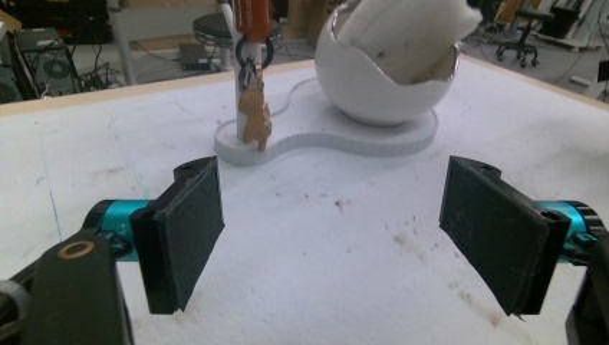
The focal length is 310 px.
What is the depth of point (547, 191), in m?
0.28
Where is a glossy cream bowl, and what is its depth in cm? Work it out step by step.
Location: (379, 102)
Endpoints: (318, 46), (441, 98)
Size in pixels = sqrt((441 - 318)^2 + (98 - 46)^2) = 134 px
Physical size: about 12.3 cm
Depth = focal length * physical size / size in pixels = 310 * 12.3 / 134 = 28.5 cm
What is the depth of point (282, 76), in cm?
41.3
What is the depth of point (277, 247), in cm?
20.2
